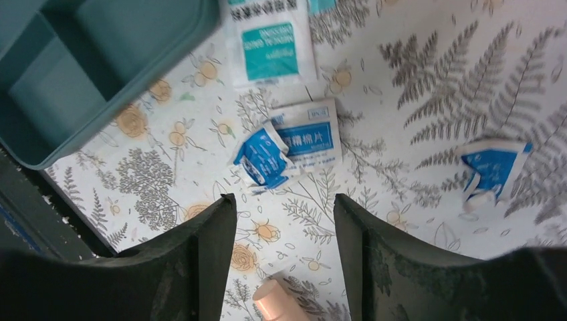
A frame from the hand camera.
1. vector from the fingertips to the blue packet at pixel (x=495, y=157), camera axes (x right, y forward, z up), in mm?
(130, 28, 22)
